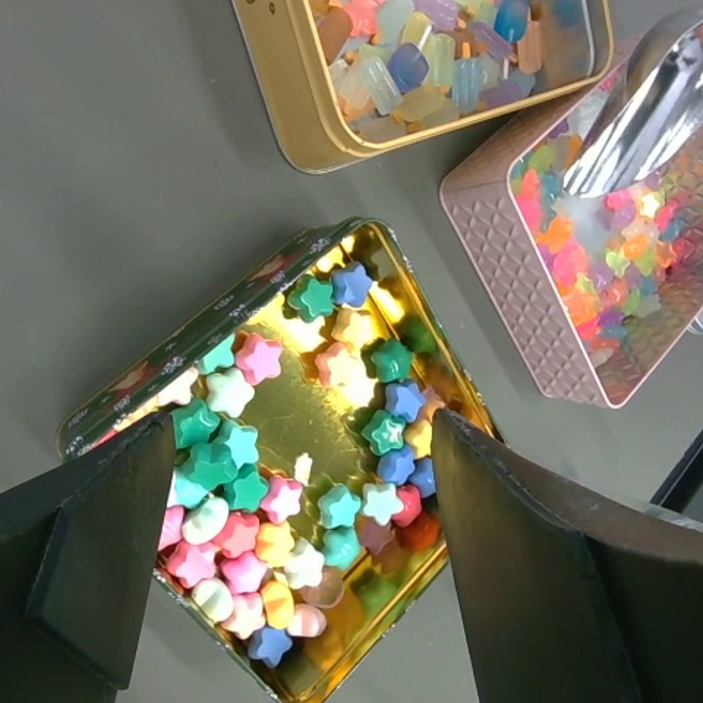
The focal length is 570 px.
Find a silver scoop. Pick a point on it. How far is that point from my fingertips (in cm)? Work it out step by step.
Where the fingertips would meet: at (301, 426), depth ≈ 14.9 cm
Silver scoop: at (694, 57), depth ≈ 30.0 cm
Forward = object depth - fingertip depth = 30.0 - 14.9 = 15.1 cm
Right of the fingertips ≈ 21.0 cm
Down from the fingertips ≈ -17.6 cm
Total distance = √(forward² + right² + down²) = √(15.1² + 21.0² + (-17.6)²) = 31.3 cm
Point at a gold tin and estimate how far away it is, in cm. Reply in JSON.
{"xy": [317, 142], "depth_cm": 25.7}
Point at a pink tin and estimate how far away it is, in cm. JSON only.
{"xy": [476, 196], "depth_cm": 31.3}
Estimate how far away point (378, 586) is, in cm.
30.7
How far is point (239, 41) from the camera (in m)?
0.269
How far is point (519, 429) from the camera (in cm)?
38.0
